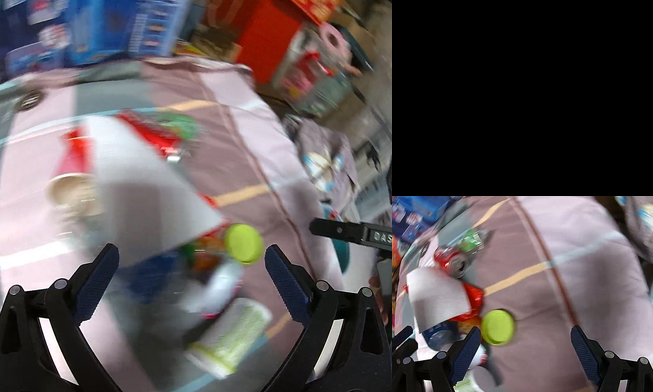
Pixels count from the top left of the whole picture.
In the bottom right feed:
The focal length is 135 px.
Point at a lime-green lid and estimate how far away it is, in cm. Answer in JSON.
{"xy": [497, 329], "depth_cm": 20.8}
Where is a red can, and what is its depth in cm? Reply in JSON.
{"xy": [451, 259], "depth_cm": 23.2}
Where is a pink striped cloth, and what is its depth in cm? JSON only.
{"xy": [549, 228], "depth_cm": 22.5}
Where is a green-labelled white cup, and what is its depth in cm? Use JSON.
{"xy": [471, 383], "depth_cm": 15.2}
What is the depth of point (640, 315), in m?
0.131
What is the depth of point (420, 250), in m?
0.438
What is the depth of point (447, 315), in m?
0.193
